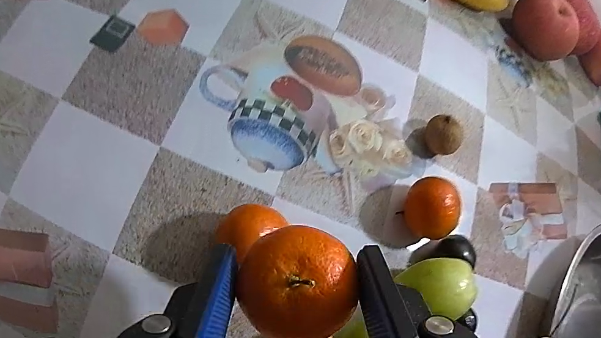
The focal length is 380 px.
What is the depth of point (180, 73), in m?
0.21
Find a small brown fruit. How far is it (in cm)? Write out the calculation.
Position in the image: (444, 131)
Edge pixels: (443, 114), (443, 154)
Apparent size = 154 − 114 = 40 px
Physical size ≈ 2.5 cm
Depth = focal length × physical size / apparent size = 380 × 2.5 / 40 = 23.8 cm
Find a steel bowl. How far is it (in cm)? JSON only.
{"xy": [586, 316], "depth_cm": 24.1}
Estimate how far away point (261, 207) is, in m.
0.16
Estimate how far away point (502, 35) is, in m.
0.31
